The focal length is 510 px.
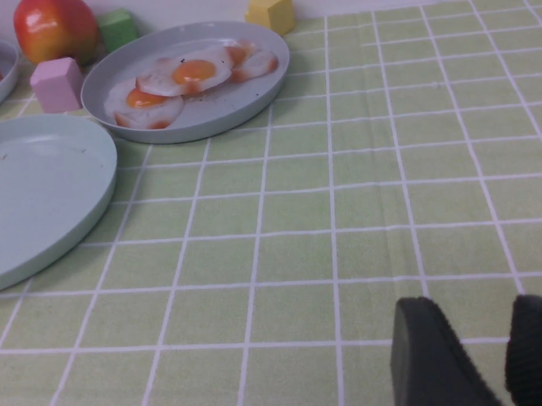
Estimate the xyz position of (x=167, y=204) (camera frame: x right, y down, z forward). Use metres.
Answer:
(-0.079, 0.002, 0.386)

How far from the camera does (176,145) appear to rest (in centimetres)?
44.3

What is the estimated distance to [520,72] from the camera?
467 mm

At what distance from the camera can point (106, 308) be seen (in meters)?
0.32

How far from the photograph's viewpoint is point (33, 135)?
46.9 centimetres

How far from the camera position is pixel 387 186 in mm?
375

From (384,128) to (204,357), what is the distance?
0.24 metres

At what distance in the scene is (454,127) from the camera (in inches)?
16.48

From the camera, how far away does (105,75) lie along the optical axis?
0.53 meters

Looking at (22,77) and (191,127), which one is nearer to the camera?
(191,127)

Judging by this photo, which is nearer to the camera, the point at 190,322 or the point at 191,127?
the point at 190,322

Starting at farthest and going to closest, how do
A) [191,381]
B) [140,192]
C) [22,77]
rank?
[22,77] > [140,192] > [191,381]

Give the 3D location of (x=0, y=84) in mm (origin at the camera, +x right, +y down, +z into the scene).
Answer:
(-282, -123, 530)

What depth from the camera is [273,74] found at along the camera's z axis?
1.666ft

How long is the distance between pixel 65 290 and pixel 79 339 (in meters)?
0.04

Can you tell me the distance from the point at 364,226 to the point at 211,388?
0.15 meters

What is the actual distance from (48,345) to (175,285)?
0.08 metres

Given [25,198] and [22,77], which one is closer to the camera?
[25,198]

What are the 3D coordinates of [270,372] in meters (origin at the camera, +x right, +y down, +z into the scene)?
(0.000, 0.092, 0.277)

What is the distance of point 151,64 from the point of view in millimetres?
553

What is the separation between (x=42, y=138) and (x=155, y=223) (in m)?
0.17

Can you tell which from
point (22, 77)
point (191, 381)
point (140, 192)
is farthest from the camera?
point (22, 77)

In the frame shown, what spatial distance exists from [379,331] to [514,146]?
0.20m
